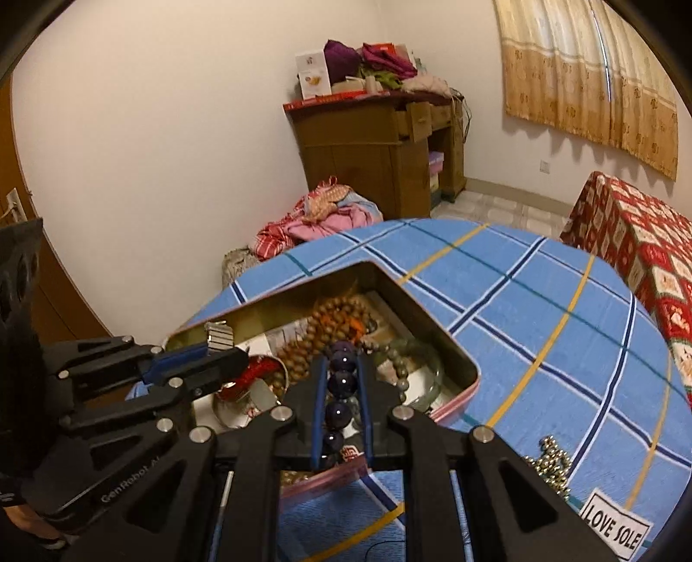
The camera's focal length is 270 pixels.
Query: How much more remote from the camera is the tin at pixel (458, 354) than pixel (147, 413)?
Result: 72 millimetres.
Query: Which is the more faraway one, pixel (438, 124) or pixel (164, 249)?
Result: Pixel (438, 124).
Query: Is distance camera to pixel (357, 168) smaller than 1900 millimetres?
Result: Yes.
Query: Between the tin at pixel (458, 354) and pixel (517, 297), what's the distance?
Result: 127 millimetres.
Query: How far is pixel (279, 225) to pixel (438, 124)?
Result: 1057 millimetres.
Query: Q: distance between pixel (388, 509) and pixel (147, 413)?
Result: 141 millimetres.
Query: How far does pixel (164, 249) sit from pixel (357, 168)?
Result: 915 millimetres.
